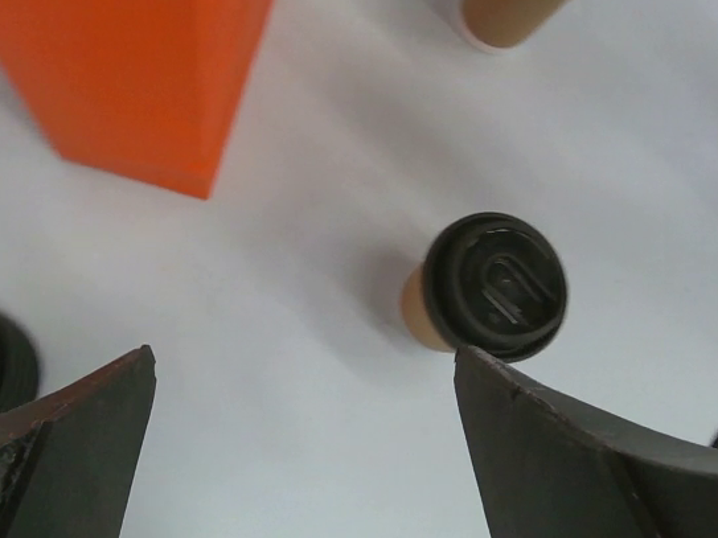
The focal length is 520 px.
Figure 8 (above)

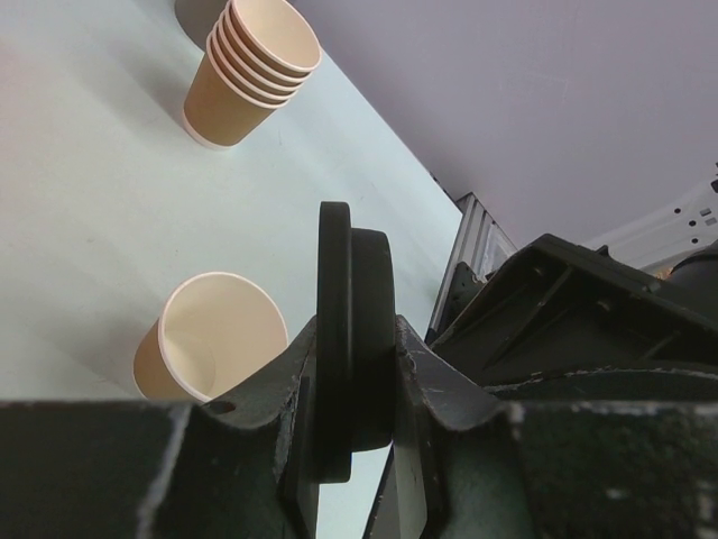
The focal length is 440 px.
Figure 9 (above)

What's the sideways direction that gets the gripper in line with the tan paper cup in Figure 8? Right
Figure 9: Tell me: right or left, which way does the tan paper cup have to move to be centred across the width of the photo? Right
